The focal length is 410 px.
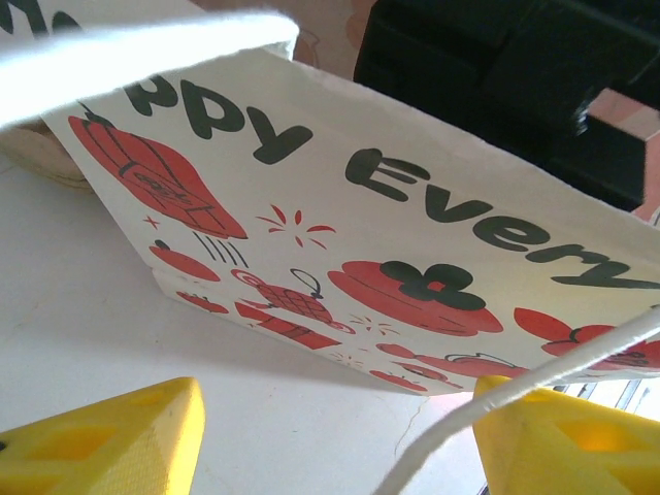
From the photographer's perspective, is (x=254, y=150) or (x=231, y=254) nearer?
(x=254, y=150)

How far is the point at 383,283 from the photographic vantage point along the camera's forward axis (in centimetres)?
13.2

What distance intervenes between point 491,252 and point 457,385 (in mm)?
152

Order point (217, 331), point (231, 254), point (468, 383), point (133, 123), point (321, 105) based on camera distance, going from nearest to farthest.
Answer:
point (321, 105)
point (133, 123)
point (231, 254)
point (468, 383)
point (217, 331)

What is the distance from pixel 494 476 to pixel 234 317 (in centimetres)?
21.6

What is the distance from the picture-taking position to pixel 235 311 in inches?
10.22

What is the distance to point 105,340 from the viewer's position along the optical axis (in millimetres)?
273

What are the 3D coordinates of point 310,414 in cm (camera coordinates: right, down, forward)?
(-1.4, 11.7, 28.4)

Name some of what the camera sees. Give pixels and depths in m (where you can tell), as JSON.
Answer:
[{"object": "white cord handle", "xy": [536, 383]}, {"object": "bag", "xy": [310, 206], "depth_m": 0.106}]

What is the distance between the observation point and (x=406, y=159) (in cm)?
7.8

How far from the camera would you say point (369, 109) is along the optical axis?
0.231ft

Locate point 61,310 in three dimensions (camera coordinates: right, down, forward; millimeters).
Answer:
(-184, 44, 274)

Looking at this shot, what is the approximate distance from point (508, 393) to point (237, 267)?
12.2 centimetres

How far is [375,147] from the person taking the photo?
0.078 m

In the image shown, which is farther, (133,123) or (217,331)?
(217,331)

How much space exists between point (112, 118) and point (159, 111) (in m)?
0.019

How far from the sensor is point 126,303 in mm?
285

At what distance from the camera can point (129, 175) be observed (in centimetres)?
13.1
